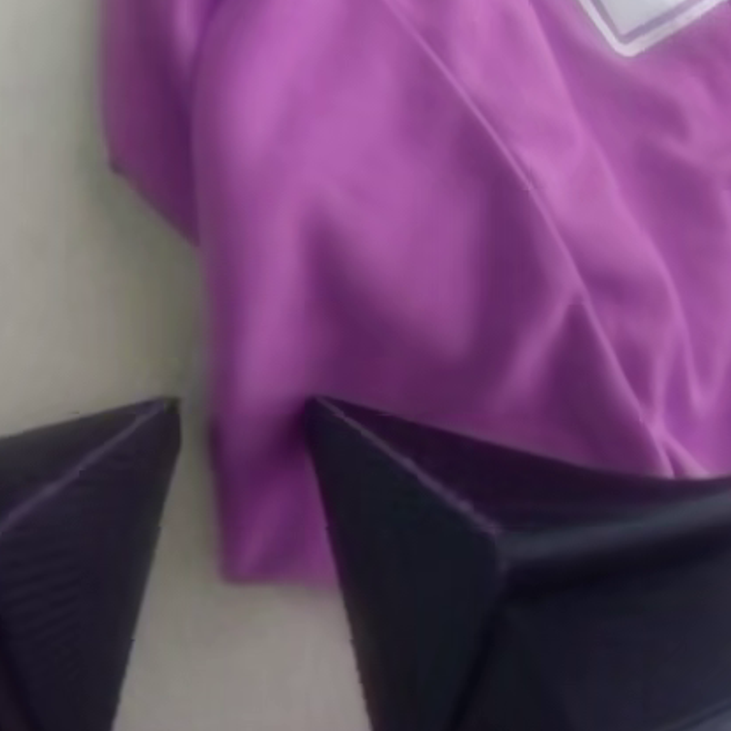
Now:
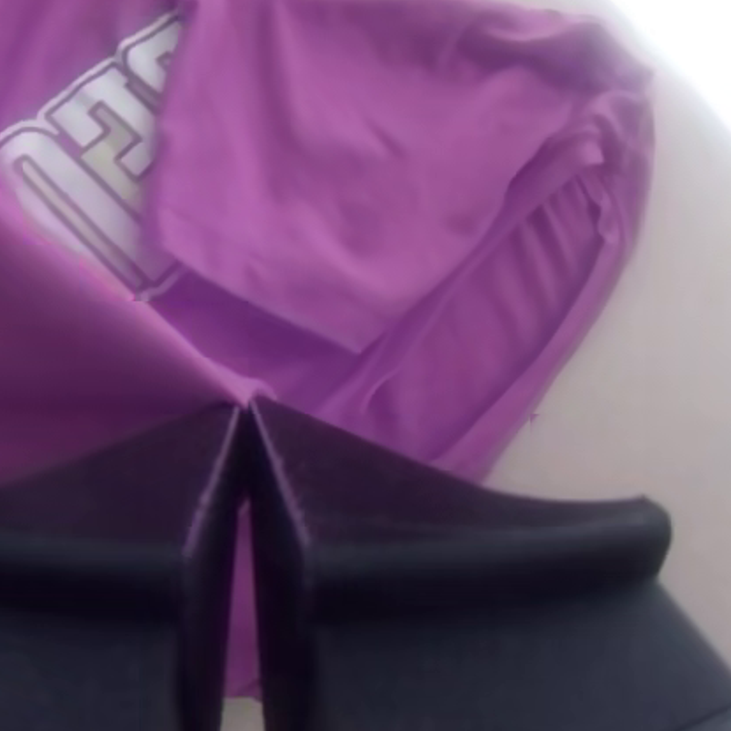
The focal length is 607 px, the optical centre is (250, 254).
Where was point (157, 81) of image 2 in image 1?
out of view
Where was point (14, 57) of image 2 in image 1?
out of view
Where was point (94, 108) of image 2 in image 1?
out of view
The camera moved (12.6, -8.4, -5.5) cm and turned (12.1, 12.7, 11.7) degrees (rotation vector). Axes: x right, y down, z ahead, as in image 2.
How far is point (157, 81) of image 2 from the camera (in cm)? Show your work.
In image 1: out of view, so can't triangulate
Estimated depth ≈ 24.8 cm
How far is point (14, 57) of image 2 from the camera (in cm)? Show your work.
In image 1: out of view, so can't triangulate
Estimated depth ≈ 24.1 cm
